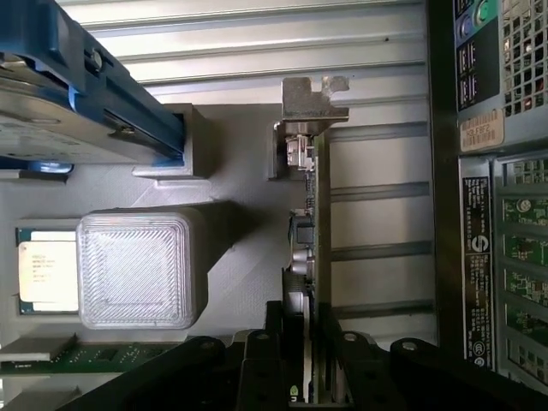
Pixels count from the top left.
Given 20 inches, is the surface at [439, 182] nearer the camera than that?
Yes
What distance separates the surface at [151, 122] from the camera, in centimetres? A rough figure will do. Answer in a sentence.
Measured from the camera, the surface at [151, 122] is 14 centimetres away.
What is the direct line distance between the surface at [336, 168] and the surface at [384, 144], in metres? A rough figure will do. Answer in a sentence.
Measured point to point, the surface at [336, 168] and the surface at [384, 144] are 0.04 metres apart.
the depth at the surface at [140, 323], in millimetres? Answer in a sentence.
From the lens, the surface at [140, 323] is about 79 millimetres away.
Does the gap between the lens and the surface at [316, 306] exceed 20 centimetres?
No
